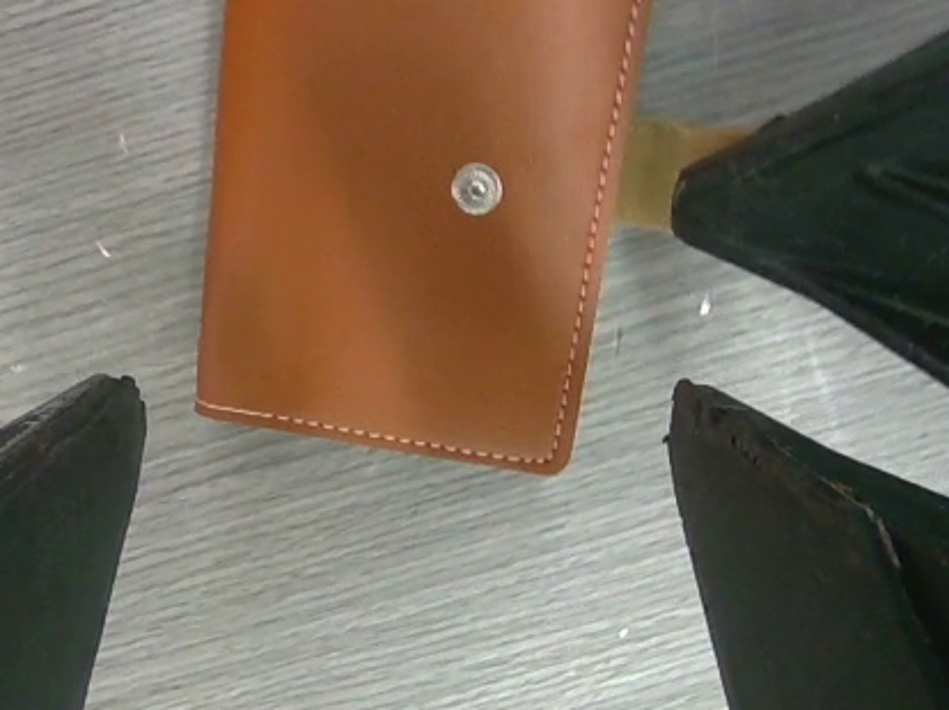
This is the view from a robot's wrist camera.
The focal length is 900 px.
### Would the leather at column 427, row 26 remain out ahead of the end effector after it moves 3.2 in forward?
No.

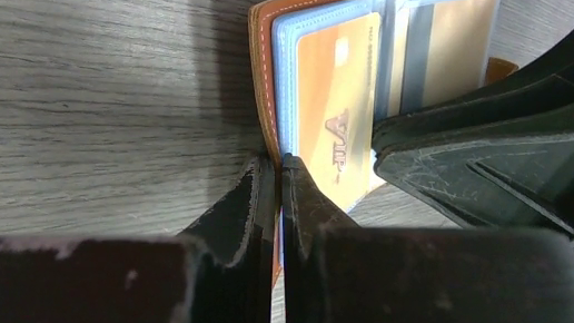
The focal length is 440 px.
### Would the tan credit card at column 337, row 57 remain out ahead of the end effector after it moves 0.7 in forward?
Yes.

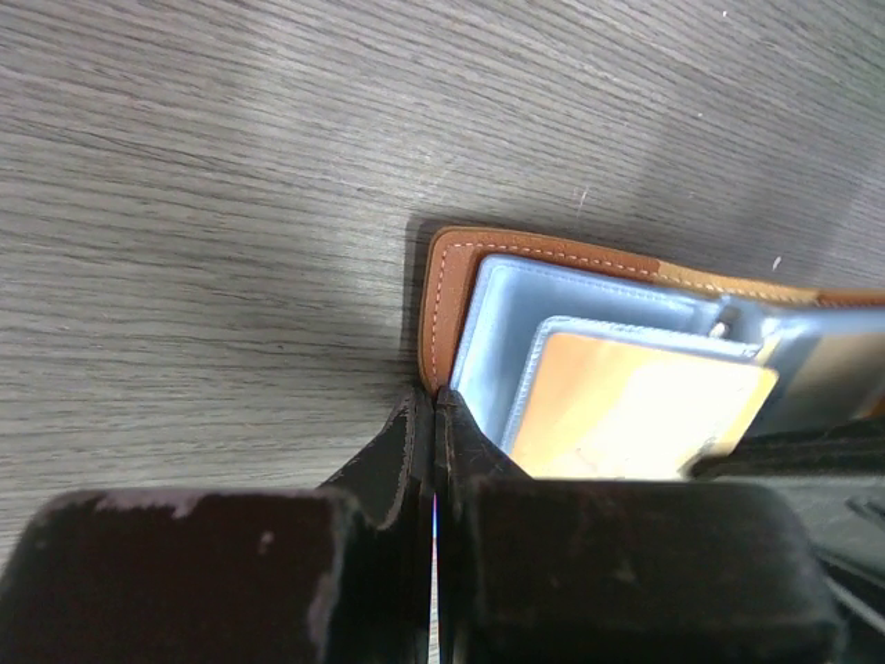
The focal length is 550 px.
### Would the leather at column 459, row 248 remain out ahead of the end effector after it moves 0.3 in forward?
Yes.

